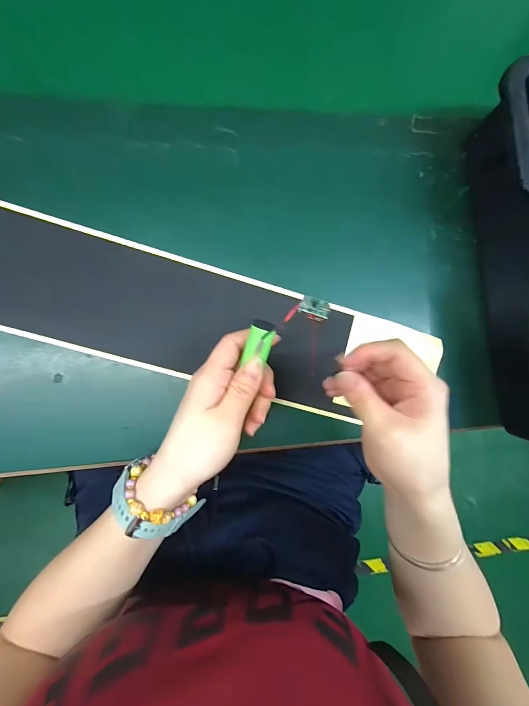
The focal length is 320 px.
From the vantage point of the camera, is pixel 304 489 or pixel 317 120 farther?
pixel 304 489

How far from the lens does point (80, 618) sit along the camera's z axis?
234 millimetres

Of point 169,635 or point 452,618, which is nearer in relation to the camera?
point 169,635

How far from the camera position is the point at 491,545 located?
1122 mm

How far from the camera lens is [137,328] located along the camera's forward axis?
0.478 metres

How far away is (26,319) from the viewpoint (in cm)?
37.8

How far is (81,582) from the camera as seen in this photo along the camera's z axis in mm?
235

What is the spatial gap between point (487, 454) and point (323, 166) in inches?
50.10

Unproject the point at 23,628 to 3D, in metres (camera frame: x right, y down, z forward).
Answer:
(-0.180, 0.206, 0.238)

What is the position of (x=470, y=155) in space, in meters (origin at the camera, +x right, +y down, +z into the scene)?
(0.218, -0.209, 0.335)

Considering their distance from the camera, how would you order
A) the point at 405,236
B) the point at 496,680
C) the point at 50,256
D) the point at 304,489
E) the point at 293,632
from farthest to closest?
the point at 304,489 > the point at 50,256 > the point at 405,236 > the point at 496,680 > the point at 293,632

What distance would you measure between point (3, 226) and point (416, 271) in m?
0.444

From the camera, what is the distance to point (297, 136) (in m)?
0.357

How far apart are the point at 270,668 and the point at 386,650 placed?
79 millimetres

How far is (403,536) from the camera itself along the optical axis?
25.0 cm

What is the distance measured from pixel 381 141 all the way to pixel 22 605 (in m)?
0.532

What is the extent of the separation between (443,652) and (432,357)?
265 mm

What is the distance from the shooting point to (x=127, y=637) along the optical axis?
0.656ft

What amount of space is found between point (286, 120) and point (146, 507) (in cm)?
39.9

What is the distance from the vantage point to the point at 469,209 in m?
0.342

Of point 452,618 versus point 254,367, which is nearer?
point 254,367

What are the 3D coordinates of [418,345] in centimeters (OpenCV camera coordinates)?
(15.7, -0.7, 32.1)

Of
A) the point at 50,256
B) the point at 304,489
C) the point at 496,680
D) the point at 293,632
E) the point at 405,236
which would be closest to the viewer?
the point at 293,632
